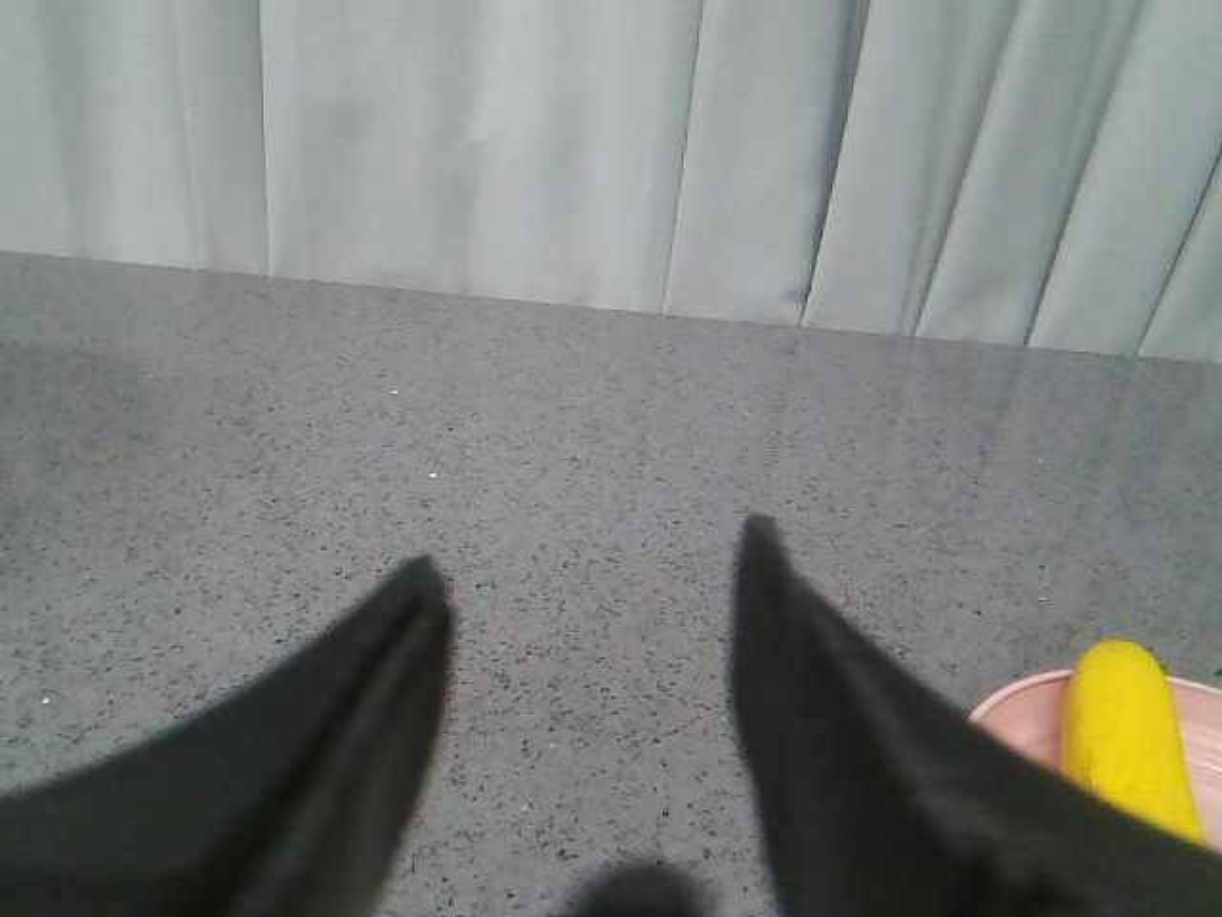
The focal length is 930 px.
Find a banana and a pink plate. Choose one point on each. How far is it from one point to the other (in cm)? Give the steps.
Banana: at (1121, 746), depth ≈ 32.6 cm
Pink plate: at (1020, 715), depth ≈ 37.0 cm
Gap across the image ≈ 1.6 cm
Depth gap = 37.0 - 32.6 = 4.4 cm
Straight-line distance = √(gap across the image² + depth gap²) = √(1.6² + 4.4²) = 4.7 cm
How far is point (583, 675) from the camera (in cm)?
39.1
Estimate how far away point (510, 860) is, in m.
0.312
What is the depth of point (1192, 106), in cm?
69.6
